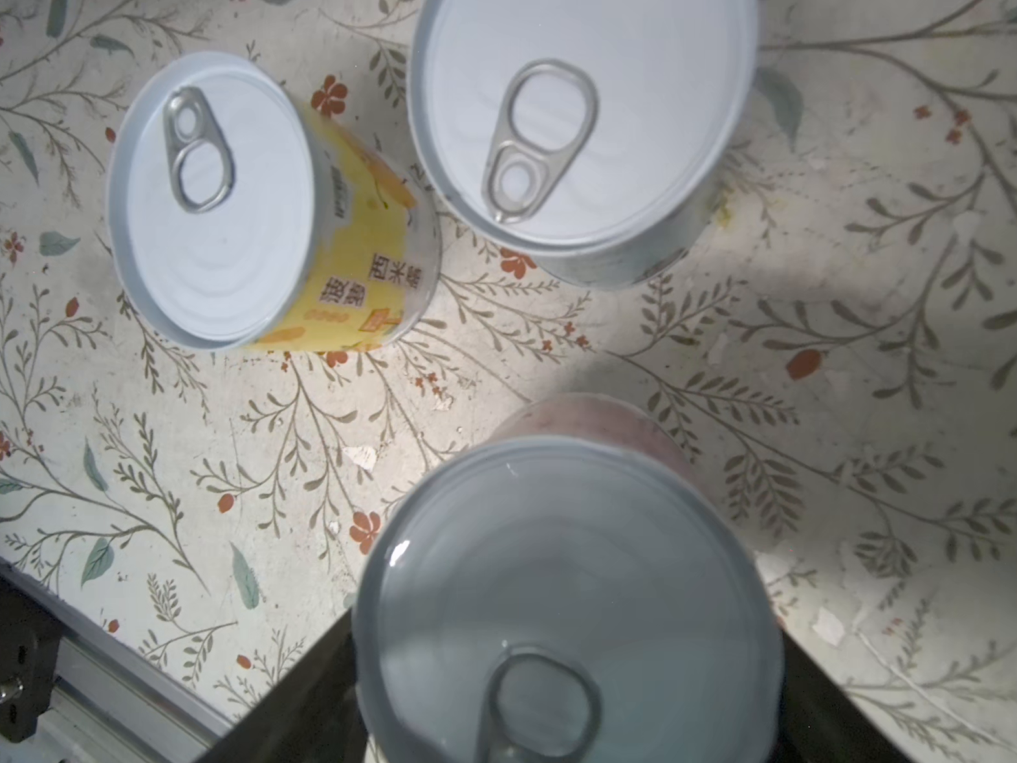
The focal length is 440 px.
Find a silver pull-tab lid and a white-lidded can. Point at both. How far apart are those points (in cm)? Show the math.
Silver pull-tab lid: at (518, 157), depth ≈ 9.7 cm
White-lidded can: at (574, 103), depth ≈ 9.4 cm
Offset in the image plane ≈ 1.6 cm
Depth offset = 9.7 − 9.4 = 0.3 cm
Total distance = √(offset in the image plane² + depth offset²) = √(1.6² + 0.3²) = 1.6 cm
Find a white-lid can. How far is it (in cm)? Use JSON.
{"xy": [276, 238], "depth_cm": 11.5}
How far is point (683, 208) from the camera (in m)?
0.095
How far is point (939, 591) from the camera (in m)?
0.130
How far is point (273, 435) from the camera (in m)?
0.194
